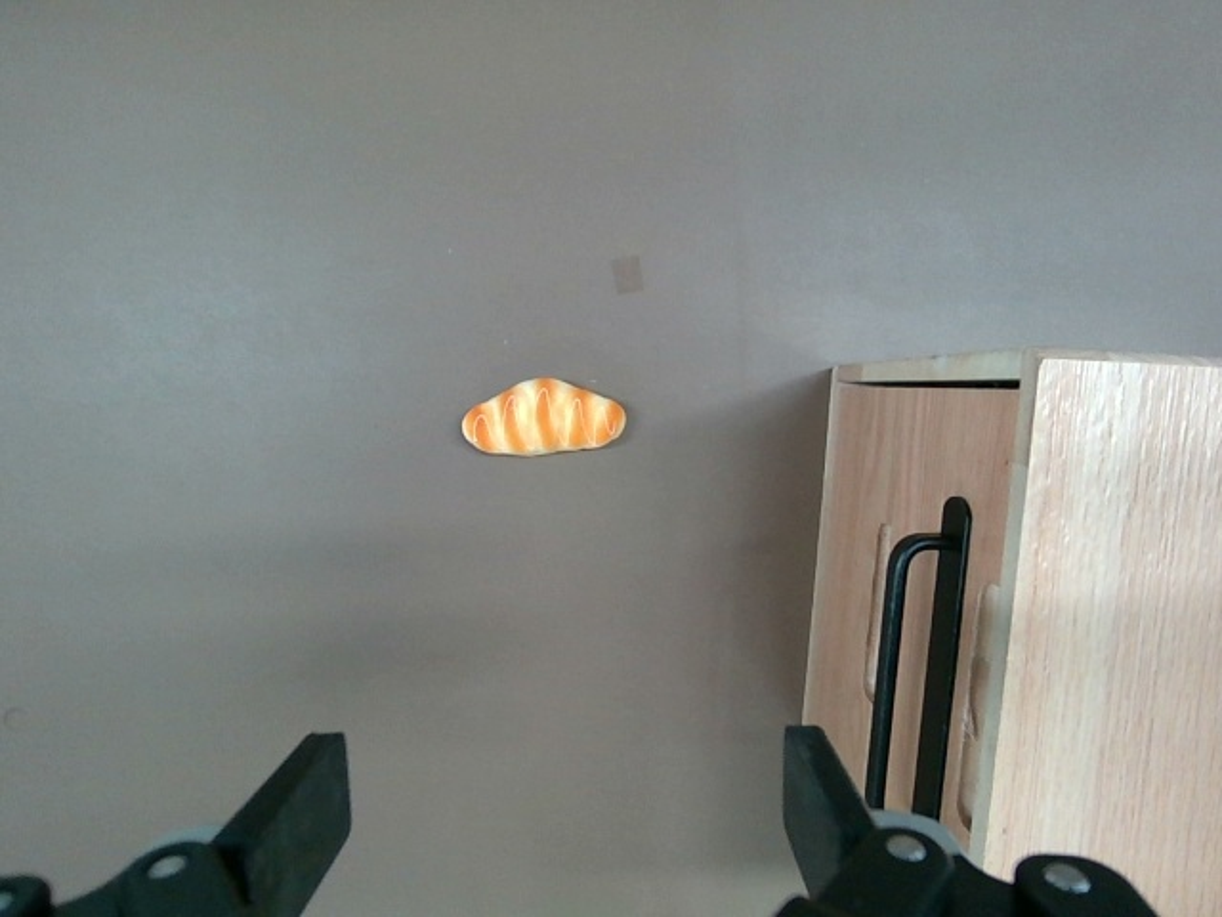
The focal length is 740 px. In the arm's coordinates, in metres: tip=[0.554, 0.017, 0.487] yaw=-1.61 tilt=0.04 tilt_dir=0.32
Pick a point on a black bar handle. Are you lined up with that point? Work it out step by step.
Black bar handle: at (942, 648)
Spot straight below the gripper: (608, 460)
Offset right in the picture ≈ 0.183 m
Offset up in the picture ≈ -0.075 m
Picture right, in the arm's axes = (cos(yaw), sin(yaw)) = (cos(-1.61), sin(-1.61)) = (-0.039, -0.999)
Picture up, in the arm's axes = (-sin(yaw), cos(yaw)) = (0.999, -0.039)
Move = offset right * picture right + offset up * picture up = 0.183 * (-0.039, -0.999) + (-0.075) * (0.999, -0.039) = (-0.082, -0.180) m
Goal = tip + move = (0.554, 0.017) + (-0.082, -0.180) = (0.472, -0.163) m
Length of the move = sqrt((-0.082)^2 + (-0.180)^2) = 0.198 m
Lined up (within 0.02 m)? 0.198 >= 0.02, so no
